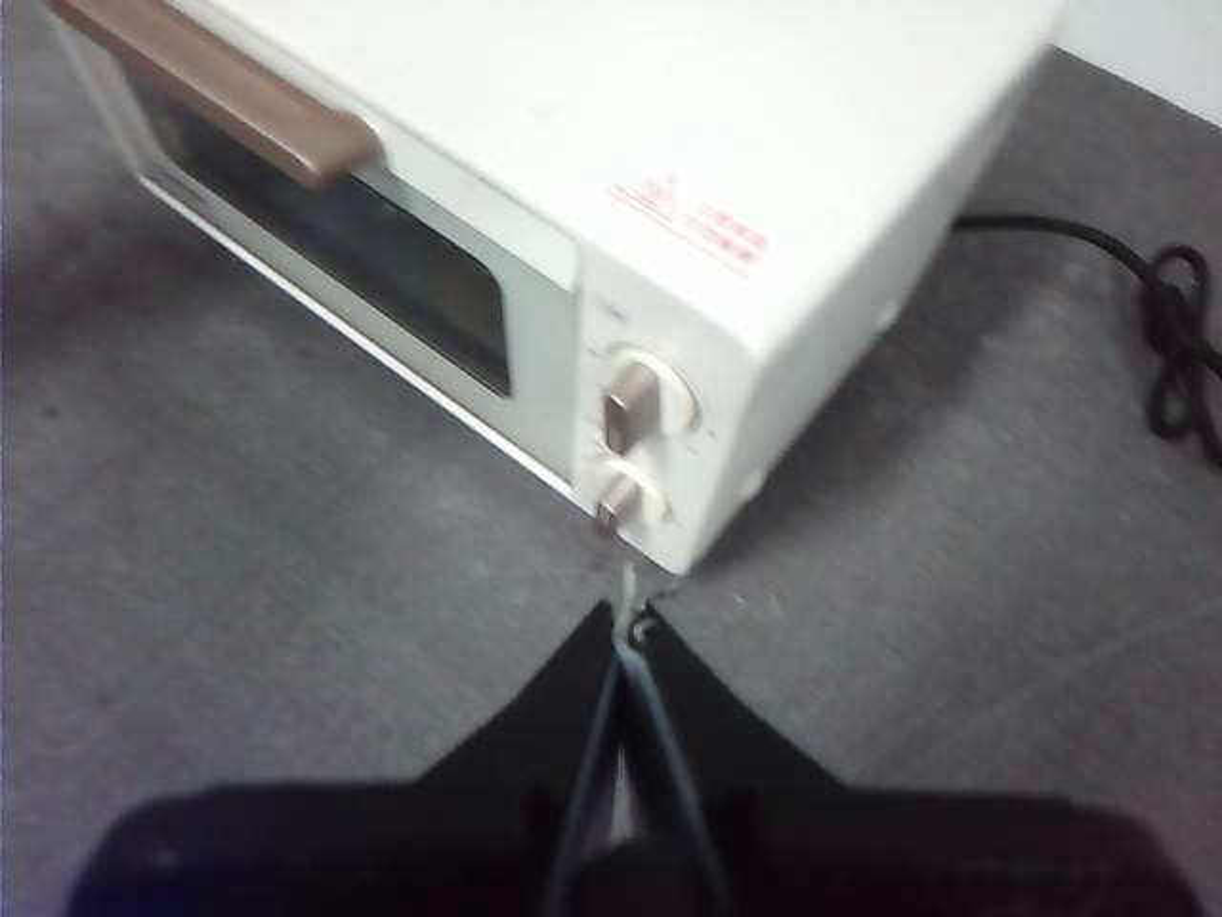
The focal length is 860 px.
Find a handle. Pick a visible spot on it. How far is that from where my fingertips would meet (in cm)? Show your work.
Where the fingertips would meet: at (625, 621), depth ≈ 13.4 cm
Handle: at (312, 142), depth ≈ 26.3 cm
Forward = object depth - fingertip depth = 26.3 - 13.4 = 12.9 cm
Right of the fingertips ≈ -9.5 cm
Down from the fingertips ≈ -12.1 cm
Total distance = sqrt(forward^2 + right^2 + down^2) = sqrt(12.9^2 + (-9.5)^2 + (-12.1)^2) = 20.1 cm
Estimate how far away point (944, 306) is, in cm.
50.3
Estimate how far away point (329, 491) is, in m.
0.416
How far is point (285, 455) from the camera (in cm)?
42.3
